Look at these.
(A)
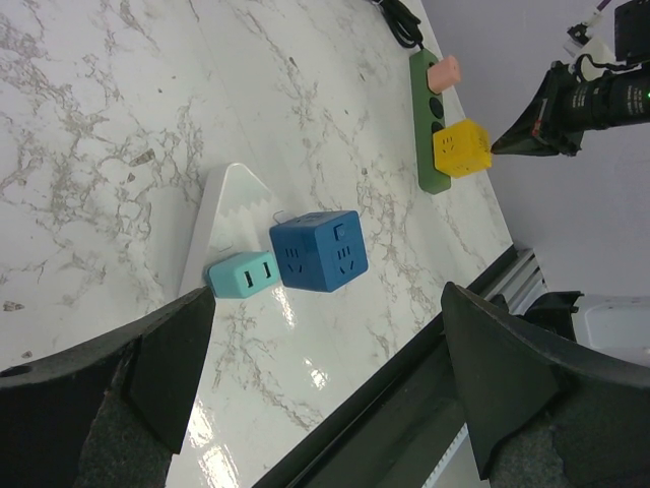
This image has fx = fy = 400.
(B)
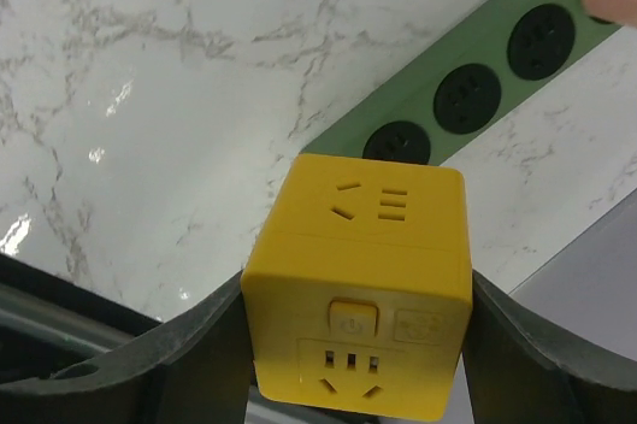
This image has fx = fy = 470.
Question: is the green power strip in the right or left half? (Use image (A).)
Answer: right

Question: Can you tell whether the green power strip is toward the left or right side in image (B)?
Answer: right

